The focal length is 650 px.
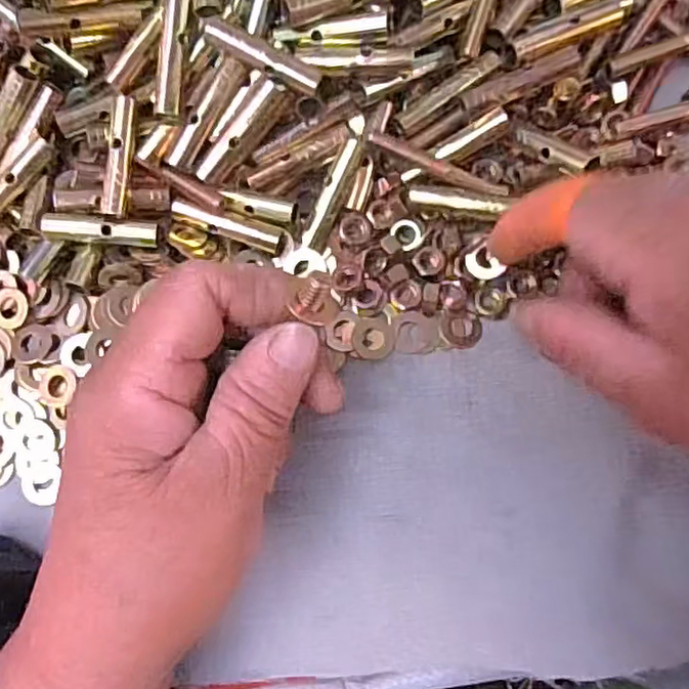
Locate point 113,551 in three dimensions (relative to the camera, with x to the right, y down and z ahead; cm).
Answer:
(-5.9, 5.3, 16.2)

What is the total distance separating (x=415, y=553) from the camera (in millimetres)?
238

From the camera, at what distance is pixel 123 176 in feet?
0.767

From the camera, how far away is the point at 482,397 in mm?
253

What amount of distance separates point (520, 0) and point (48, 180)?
194mm

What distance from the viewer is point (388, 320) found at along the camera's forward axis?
25.8 cm

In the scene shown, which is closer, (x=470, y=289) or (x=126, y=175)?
(x=126, y=175)

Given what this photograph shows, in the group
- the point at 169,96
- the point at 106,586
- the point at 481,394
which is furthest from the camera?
the point at 481,394

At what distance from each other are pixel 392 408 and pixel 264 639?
96 mm

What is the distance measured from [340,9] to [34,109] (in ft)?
0.393

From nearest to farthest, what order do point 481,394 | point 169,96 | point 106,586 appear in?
1. point 106,586
2. point 169,96
3. point 481,394

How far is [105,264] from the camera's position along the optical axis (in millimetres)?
242

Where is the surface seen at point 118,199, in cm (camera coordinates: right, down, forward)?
(-8.3, -5.3, 23.3)

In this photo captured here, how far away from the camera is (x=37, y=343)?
0.243 m

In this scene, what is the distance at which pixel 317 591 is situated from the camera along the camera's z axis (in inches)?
9.33

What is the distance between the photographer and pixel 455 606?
23.7 cm

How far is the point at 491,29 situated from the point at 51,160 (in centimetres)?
17.5

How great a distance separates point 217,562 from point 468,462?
0.361 feet

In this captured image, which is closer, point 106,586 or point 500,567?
point 106,586

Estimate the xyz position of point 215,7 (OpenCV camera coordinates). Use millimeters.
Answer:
(-45, -117, 227)

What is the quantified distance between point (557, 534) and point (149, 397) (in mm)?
155

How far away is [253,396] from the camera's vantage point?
18.1cm
